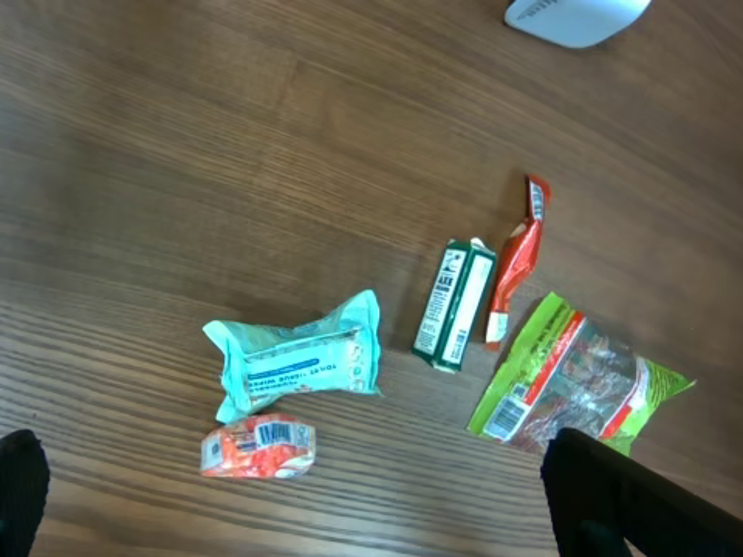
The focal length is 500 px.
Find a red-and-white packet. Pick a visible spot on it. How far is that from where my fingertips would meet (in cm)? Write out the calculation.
Where the fingertips would meet: at (294, 457), depth ≈ 9.5 cm
Red-and-white packet: at (519, 260), depth ≈ 39.9 cm
Ahead = object depth − fingertip depth = 39.9 − 9.5 = 30.4 cm
Right of the fingertips ≈ 17.6 cm
Down from the fingertips ≈ -4.9 cm
Distance = √(ahead² + right² + down²) = √(30.4² + 17.6² + (-4.9)²) = 35.5 cm
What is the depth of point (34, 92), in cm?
31.2
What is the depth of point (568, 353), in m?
0.410
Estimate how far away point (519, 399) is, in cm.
41.7
